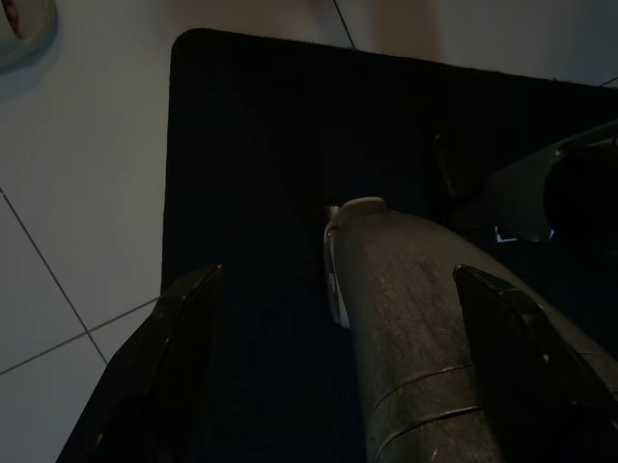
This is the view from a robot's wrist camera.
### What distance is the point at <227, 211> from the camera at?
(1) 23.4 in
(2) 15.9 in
1

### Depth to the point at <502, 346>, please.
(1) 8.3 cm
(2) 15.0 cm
1

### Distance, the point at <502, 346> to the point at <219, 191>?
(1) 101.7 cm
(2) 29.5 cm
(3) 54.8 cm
3

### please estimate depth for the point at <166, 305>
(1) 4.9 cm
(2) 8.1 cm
2

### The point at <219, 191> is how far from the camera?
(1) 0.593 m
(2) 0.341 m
1

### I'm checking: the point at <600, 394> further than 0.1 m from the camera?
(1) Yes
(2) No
2

